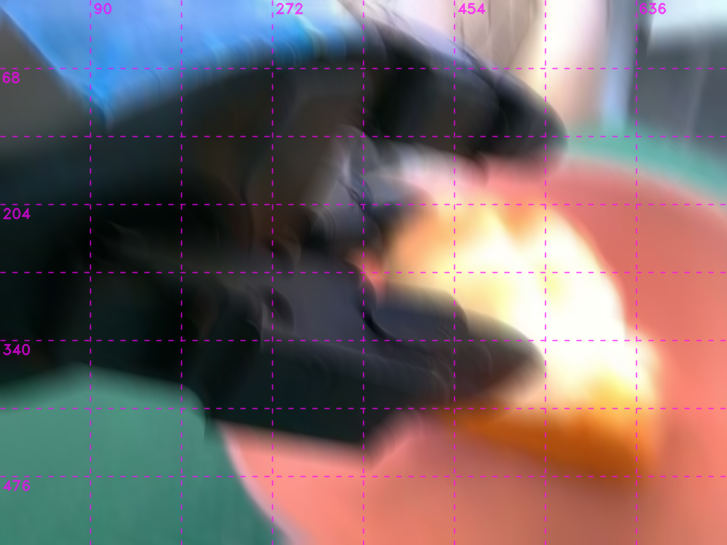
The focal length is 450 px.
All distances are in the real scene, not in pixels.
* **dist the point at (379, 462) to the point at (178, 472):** 11.6 cm
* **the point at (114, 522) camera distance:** 22.5 cm
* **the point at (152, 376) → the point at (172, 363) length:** 0.3 cm
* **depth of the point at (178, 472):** 23.9 cm
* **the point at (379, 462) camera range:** 20.1 cm
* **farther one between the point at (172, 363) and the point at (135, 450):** the point at (135, 450)
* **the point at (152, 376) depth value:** 6.7 cm
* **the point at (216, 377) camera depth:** 6.8 cm
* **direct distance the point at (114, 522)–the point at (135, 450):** 4.0 cm
